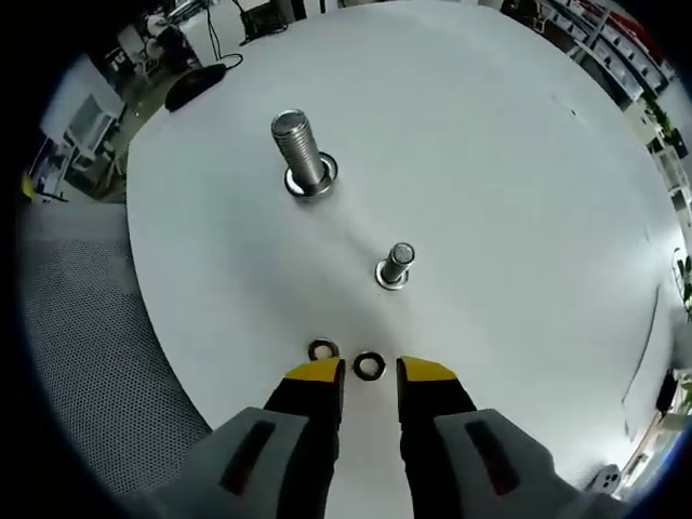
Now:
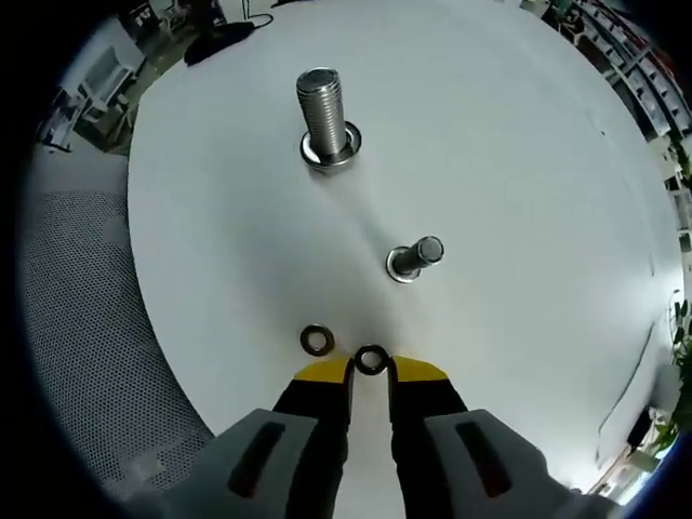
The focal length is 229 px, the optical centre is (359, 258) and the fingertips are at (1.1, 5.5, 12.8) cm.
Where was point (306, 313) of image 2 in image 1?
[307, 329]
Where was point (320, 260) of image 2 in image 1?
[316, 280]
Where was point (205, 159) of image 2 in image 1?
[198, 200]
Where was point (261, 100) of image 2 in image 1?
[240, 139]
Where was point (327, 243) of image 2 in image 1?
[320, 264]
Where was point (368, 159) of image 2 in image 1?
[347, 183]
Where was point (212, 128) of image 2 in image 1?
[199, 170]
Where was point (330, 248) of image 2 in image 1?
[324, 268]
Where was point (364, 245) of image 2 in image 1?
[354, 261]
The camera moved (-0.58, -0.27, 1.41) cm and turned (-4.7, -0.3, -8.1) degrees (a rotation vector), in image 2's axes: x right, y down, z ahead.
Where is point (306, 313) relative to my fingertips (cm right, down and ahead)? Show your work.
Match in image 1: (307, 329)
Lens distortion: too large to triangulate
Depth by eye ≈ 13.2 cm
Right of the camera ≈ -3.2 cm
Down from the camera ≈ 3.3 cm
Offset = (right, down, depth) − fingertips = (-3.2, 3.3, 13.2) − (1.1, 5.5, 12.8) = (-4.3, -2.2, 0.4) cm
Would closing now pinch that exact spot? no
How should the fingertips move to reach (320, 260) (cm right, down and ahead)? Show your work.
Match in image 1: (316, 280)
Lens distortion: small
Corrected for the turn = (316, 280) rotated by (4.7, 0.3, 8.1) degrees = (316, 255)
Shift in y = 255 − 260 = -5 px, too small to triangulate
Depth by eye ≈ 13.6 cm
Right of the camera = (x − centre x) × depth / focal length = (320 − 359) × 13.6 / 229 = -2.3 cm
Down from the camera = (y − centre y) × depth / focal length = (260 − 258) × 13.6 / 229 = 0.1 cm
Offset = (right, down, depth) − fingertips = (-2.3, 0.1, 13.6) − (1.1, 5.5, 12.8) = (-3.4, -5.4, 0.8) cm
Would closing now pinch that exact spot? no
